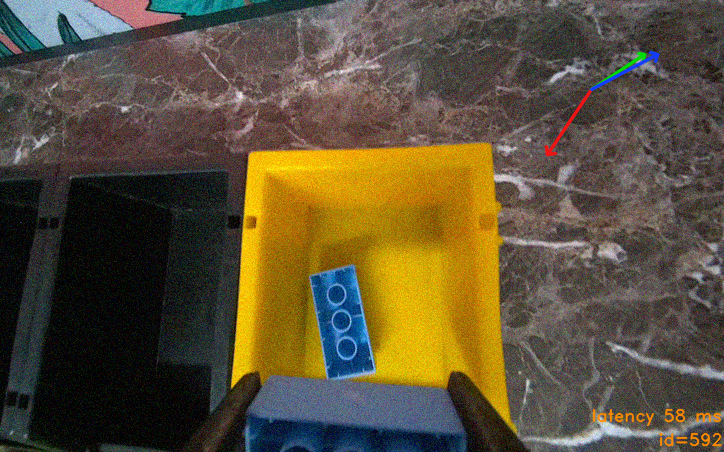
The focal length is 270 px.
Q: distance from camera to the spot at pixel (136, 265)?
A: 18.7 cm.
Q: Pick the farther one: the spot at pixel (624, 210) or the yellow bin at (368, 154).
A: The spot at pixel (624, 210), I'd say.
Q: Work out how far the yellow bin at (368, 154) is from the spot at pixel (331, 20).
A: About 17.6 cm, straight-line.
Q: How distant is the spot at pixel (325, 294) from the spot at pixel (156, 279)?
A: It's about 13.9 cm.
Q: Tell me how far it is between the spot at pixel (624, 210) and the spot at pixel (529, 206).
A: roughly 5.9 cm
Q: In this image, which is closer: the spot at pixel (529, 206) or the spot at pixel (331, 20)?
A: That would be the spot at pixel (529, 206).
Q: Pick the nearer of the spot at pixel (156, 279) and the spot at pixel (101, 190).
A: The closer one is the spot at pixel (101, 190).
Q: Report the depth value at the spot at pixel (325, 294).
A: I'd say 17.9 cm.
